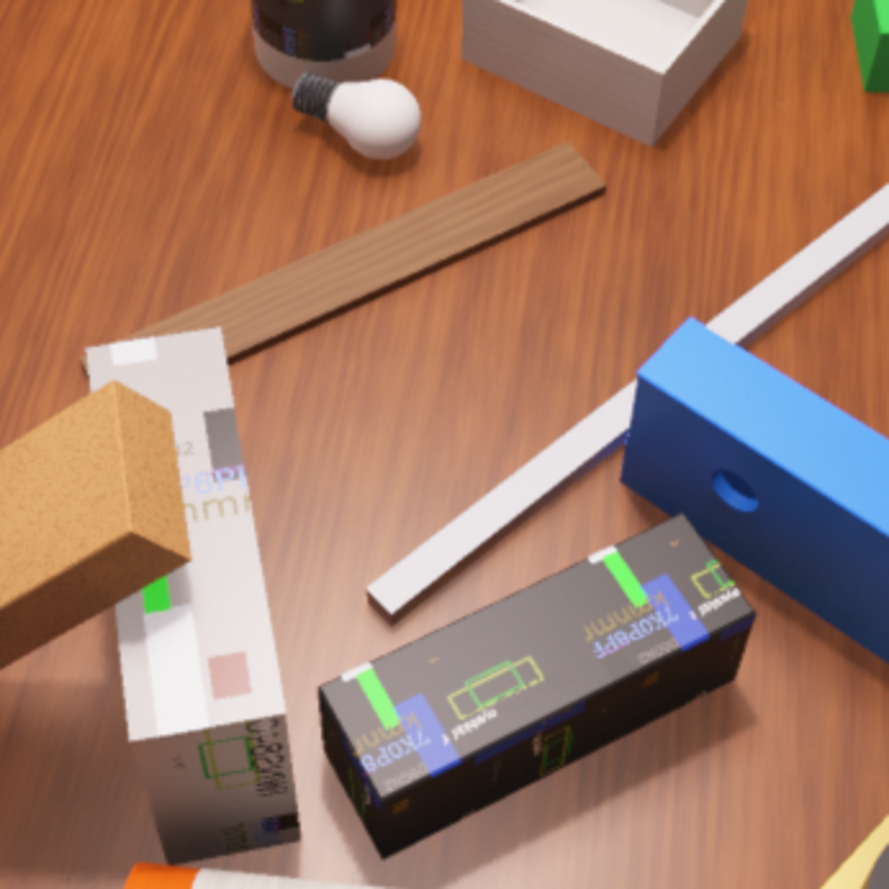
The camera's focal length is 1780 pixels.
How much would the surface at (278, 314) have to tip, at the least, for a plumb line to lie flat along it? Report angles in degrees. 89 deg.
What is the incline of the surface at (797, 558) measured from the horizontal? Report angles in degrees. 90 deg.
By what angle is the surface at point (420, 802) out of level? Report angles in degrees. 90 deg.
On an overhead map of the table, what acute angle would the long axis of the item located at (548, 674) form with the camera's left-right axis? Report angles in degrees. 29 deg.
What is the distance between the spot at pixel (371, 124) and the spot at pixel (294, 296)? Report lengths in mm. 64 millimetres.
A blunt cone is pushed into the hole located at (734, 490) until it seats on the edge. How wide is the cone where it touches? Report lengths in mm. 15 millimetres.
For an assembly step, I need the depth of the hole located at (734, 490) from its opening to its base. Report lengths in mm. 4 millimetres.
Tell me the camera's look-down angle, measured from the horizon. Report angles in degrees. 56 deg.
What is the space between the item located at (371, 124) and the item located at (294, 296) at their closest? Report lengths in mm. 21 millimetres.
